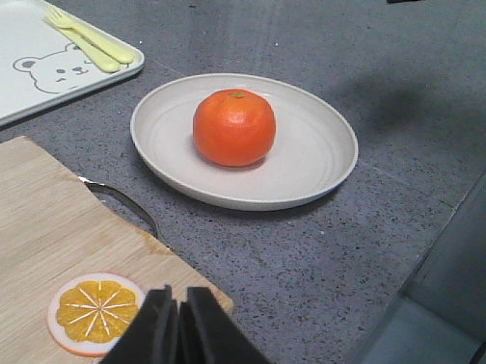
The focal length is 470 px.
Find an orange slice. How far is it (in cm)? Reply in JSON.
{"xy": [94, 307], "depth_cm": 28.0}
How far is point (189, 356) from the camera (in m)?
0.104
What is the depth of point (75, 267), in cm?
30.7
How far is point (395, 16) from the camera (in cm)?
72.5
